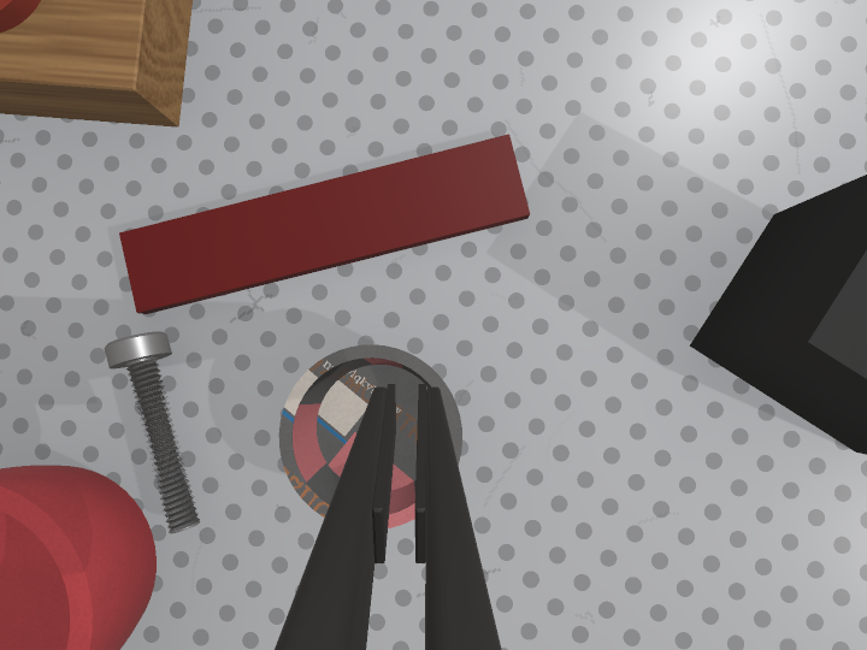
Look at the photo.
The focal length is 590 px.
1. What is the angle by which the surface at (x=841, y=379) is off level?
90°
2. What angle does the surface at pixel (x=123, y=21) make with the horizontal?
0°
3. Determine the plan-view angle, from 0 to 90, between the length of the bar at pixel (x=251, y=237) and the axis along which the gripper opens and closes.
14°
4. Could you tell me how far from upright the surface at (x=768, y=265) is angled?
0°
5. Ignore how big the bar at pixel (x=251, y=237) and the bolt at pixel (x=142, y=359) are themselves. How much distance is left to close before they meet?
0.3 inches
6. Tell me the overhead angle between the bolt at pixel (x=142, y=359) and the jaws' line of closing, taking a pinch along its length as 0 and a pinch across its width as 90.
74°
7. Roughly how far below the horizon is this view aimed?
87°
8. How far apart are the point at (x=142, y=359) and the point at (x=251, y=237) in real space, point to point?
1.6 inches
